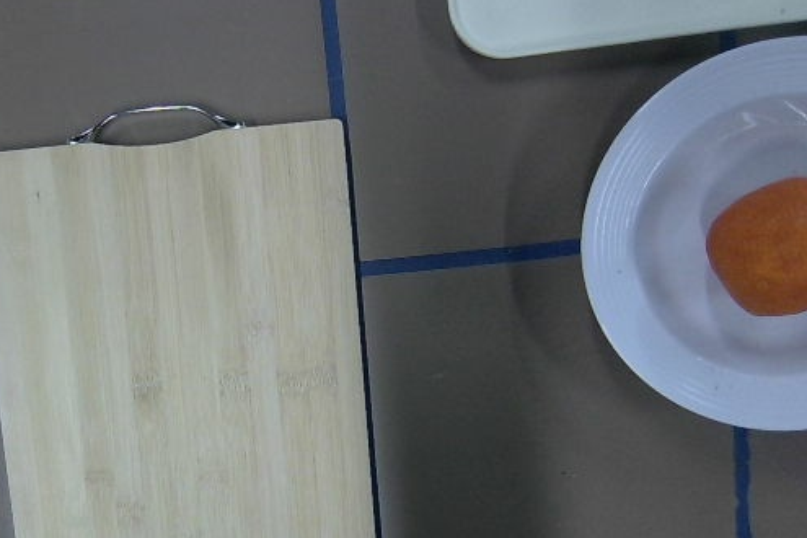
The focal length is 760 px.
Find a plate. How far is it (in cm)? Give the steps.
Pixel: (723, 131)
Endpoints: (695, 67), (695, 411)
Size in the image = 411 - 67 = 344 px
Real size: about 20.2 cm
Distance = focal length * real size / size in the image = 760 * 20.2 / 344 = 44.6 cm
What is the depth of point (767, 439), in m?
0.49
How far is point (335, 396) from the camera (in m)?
0.48
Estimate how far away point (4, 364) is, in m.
0.49
